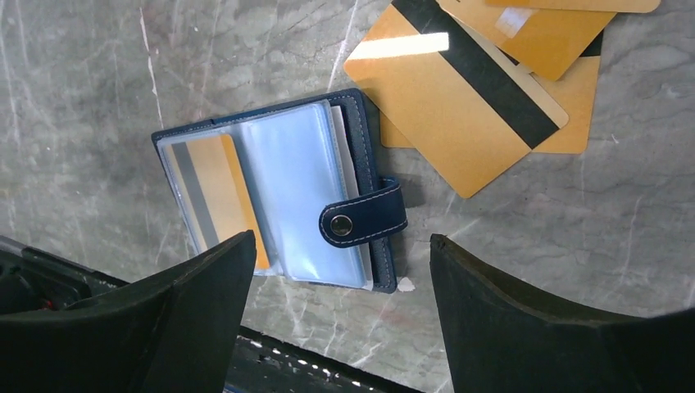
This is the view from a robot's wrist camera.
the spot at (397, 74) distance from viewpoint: 15.8 centimetres
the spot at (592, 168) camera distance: 14.0 centimetres
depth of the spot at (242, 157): 19.9 centimetres
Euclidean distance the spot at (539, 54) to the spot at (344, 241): 10.7 centimetres
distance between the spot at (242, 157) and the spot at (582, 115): 16.3 centimetres
